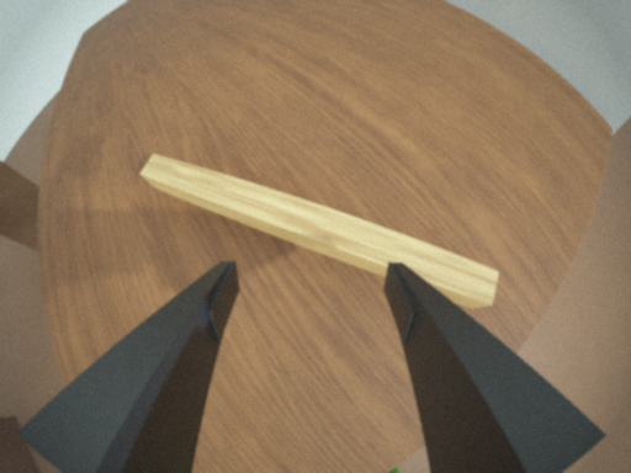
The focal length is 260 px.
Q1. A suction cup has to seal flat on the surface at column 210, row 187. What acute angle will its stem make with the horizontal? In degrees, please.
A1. 90°

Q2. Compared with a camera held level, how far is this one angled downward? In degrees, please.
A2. 70°

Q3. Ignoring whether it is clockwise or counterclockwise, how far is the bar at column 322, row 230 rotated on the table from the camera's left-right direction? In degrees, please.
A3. 23°

